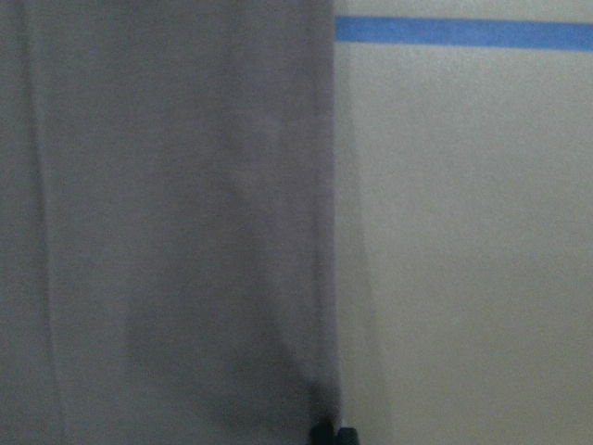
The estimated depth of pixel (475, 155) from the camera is 155 mm.
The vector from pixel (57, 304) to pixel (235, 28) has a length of 128 mm.
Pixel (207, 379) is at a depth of 164 mm.
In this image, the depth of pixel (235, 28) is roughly 163 mm.
